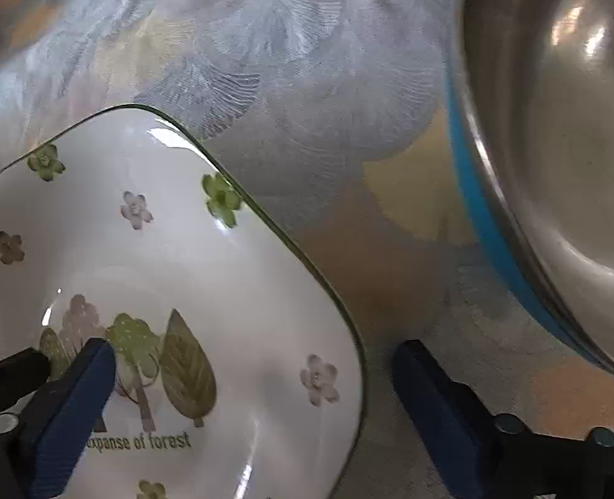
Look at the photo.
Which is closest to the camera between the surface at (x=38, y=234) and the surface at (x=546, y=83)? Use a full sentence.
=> Of the surface at (x=38, y=234) and the surface at (x=546, y=83), the lower depth value goes to the surface at (x=546, y=83).
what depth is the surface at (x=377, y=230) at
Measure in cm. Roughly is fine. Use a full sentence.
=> In camera coordinates, the surface at (x=377, y=230) has a depth of 11 centimetres.
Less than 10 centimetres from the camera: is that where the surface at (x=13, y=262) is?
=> no
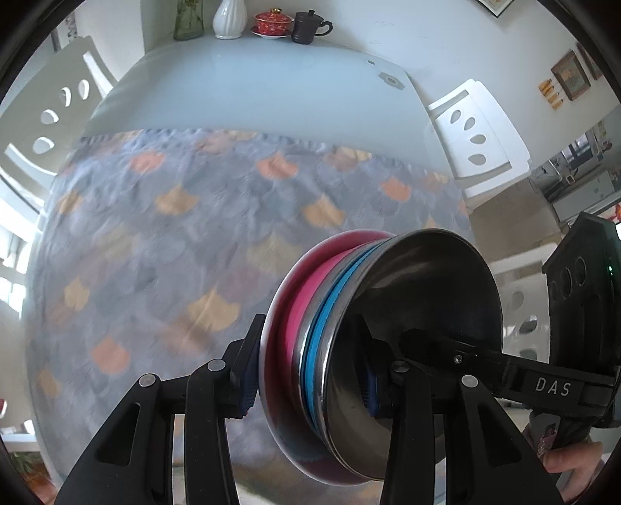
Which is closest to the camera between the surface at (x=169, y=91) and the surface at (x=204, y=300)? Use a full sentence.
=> Of the surface at (x=169, y=91) and the surface at (x=204, y=300), the lower depth value goes to the surface at (x=204, y=300).
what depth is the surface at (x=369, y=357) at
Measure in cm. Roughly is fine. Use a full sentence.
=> In camera coordinates, the surface at (x=369, y=357) has a depth of 8 centimetres.
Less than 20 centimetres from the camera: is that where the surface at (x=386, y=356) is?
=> yes
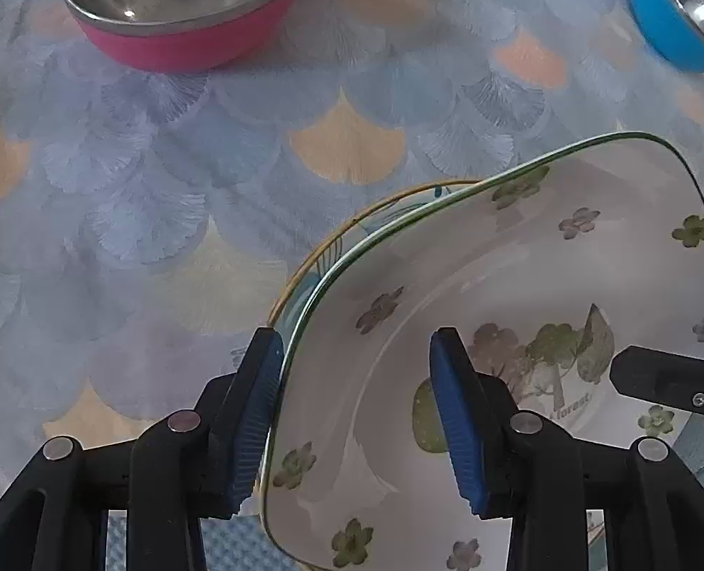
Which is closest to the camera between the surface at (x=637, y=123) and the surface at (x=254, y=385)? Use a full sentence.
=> Of the surface at (x=637, y=123) and the surface at (x=254, y=385), the lower depth value goes to the surface at (x=254, y=385).
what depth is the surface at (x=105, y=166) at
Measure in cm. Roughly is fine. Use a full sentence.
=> In camera coordinates, the surface at (x=105, y=166) has a depth of 17 centimetres.
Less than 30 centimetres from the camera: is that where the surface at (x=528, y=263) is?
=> yes
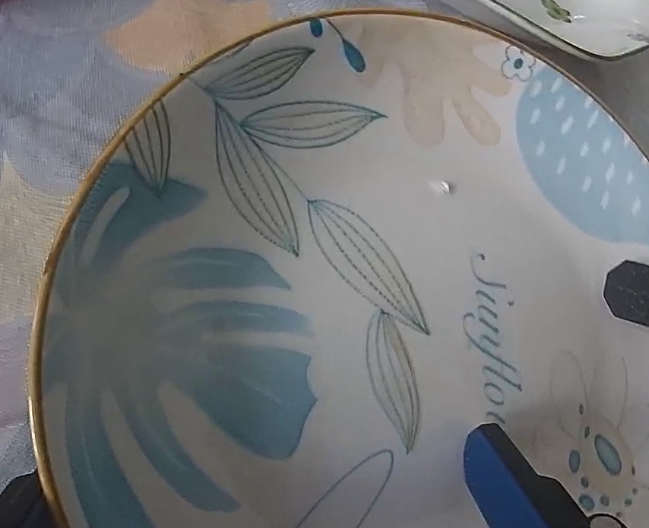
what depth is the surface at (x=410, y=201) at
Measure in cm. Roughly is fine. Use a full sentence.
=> In camera coordinates, the surface at (x=410, y=201) has a depth of 12 centimetres.
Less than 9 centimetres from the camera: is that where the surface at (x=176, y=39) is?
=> no
